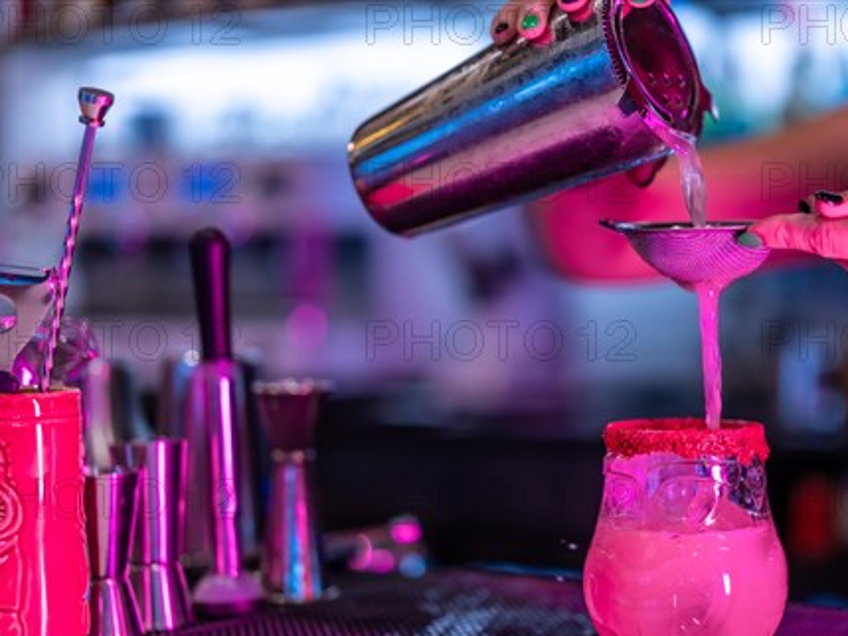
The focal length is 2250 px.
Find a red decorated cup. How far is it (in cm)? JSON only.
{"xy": [684, 548], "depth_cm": 102.1}
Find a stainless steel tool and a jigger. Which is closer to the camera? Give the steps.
Stainless steel tool: pixel (720, 245), depth ~ 107.6 cm
Jigger: pixel (291, 490), depth ~ 124.6 cm
Depths: 107.6 < 124.6
Answer: stainless steel tool
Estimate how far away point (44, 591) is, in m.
1.055
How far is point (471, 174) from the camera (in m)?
1.201
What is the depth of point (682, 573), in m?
1.018
